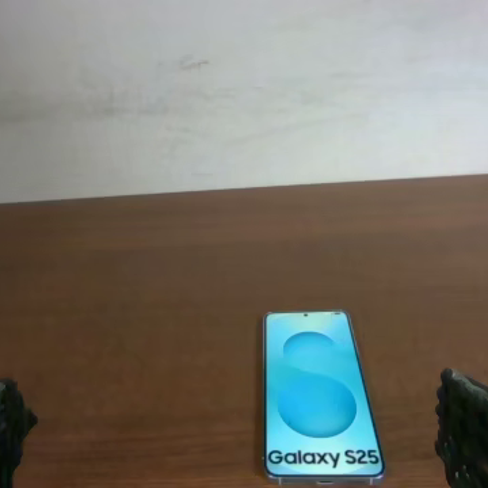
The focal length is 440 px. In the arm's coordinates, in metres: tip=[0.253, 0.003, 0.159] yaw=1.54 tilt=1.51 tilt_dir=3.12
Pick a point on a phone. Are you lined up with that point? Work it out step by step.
Phone: at (323, 449)
Where the gripper would land if lowered vertically: below the picture
Offset right in the picture ≈ 0.043 m
Offset up in the picture ≈ 0.100 m
Picture right, in the arm's axes = (cos(yaw), sin(yaw)) = (cos(1.54), sin(1.54)) = (0.031, 1.000)
Picture up, in the arm's axes = (-sin(yaw), cos(yaw)) = (-1.000, 0.031)
Move = offset right * picture right + offset up * picture up = 0.043 * (0.031, 1.000) + 0.100 * (-1.000, 0.031) = (-0.099, 0.046) m
Target = tip + move = (0.253, 0.003) + (-0.099, 0.046) = (0.154, 0.049) m
Length of the move = sqrt((-0.099)^2 + 0.046^2) = 0.109 m
Lined up (within 0.02 m)? 0.109 >= 0.02, so no
